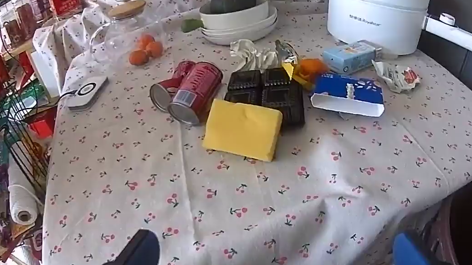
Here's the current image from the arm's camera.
**Question:** The length of the blue-and-white carton at (341, 94) is what?
**Answer:** 91 mm

**Question:** Depth of the blue-and-white carton at (341, 94) from the viewer?
**Answer:** 348 mm

